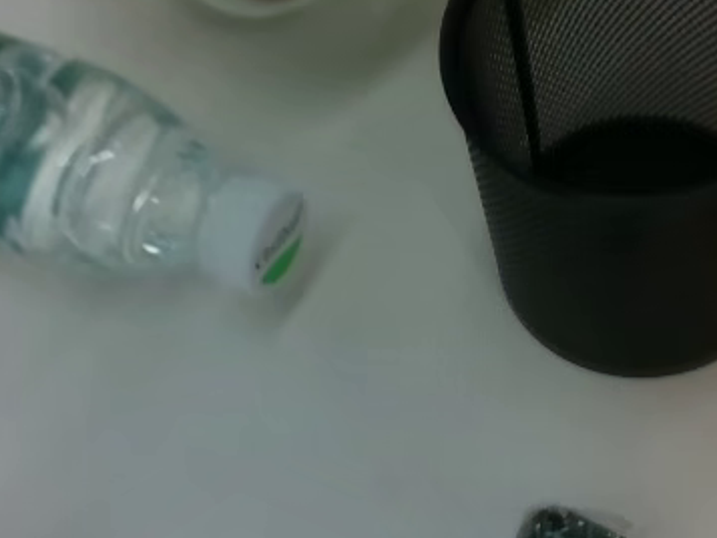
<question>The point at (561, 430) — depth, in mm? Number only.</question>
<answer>326</answer>
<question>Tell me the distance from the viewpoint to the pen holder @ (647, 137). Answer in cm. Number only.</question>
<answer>35.2</answer>
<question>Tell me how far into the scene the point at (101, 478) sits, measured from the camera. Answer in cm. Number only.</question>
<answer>34.8</answer>
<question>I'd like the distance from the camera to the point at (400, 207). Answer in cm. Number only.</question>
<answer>36.7</answer>
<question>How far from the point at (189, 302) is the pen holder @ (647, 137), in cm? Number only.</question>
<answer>14.4</answer>
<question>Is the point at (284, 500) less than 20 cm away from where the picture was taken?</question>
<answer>No</answer>
